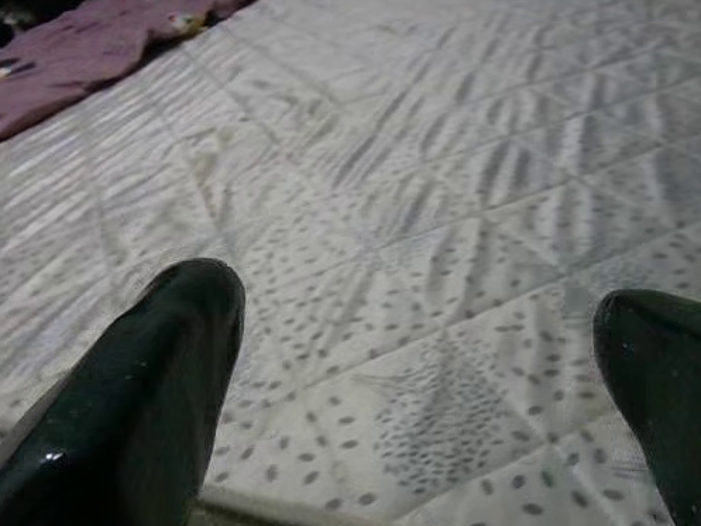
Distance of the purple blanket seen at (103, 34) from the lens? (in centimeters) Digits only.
109.0
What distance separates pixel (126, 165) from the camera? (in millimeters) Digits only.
655
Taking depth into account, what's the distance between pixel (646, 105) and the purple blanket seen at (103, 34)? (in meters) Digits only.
0.961
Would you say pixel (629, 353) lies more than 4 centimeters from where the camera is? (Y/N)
Y
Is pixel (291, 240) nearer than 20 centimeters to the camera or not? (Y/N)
N
